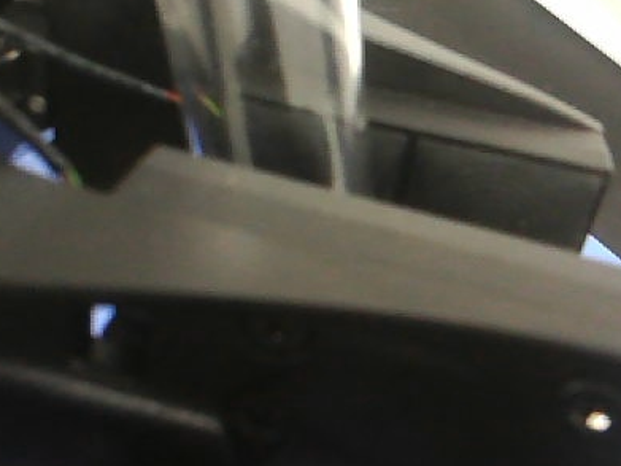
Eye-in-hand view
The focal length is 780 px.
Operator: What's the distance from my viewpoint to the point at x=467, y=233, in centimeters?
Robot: I'd estimate 6.7 cm.
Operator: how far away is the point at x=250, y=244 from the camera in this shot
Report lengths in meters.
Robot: I'd say 0.062 m.
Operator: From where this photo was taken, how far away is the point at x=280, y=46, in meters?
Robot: Close to 0.091 m.
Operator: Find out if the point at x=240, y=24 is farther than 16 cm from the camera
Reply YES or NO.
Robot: NO
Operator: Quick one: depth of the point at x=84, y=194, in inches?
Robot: It's roughly 2.5 in from the lens.
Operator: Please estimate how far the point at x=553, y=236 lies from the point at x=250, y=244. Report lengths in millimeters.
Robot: Around 61 mm.
